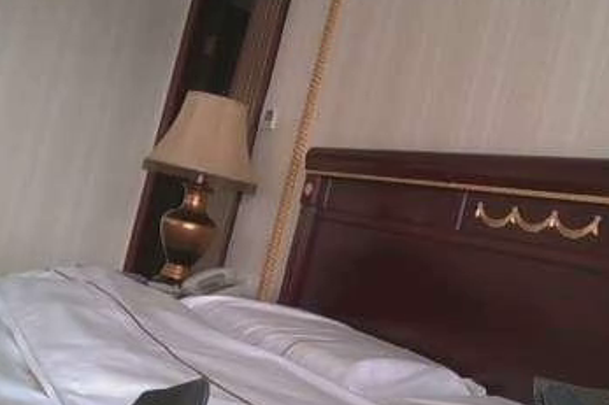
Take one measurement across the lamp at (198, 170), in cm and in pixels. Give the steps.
Real size ≈ 59.3 cm
Endpoints: (191, 91), (206, 249)
Size in pixels = √((206 - 191)² + (249 - 91)²) = 159 px
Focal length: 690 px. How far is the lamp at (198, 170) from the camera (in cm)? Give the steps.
Depth = focal length · real size / size in pixels = 690 · 59.3 / 159 = 257.3 cm
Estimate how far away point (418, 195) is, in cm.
187.2
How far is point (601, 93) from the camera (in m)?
1.51
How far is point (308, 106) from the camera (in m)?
2.52
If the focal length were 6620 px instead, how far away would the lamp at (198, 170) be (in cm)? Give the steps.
Depth = focal length · real size / size in pixels = 6620 · 59.3 / 159 = 2469.0 cm
